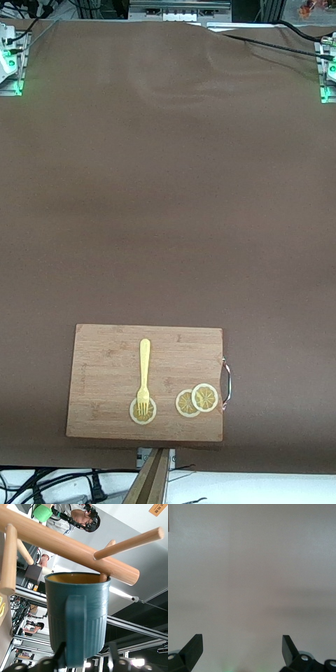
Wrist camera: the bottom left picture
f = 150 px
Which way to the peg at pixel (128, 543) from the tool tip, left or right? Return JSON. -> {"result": "right"}
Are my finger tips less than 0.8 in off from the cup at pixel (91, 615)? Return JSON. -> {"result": false}
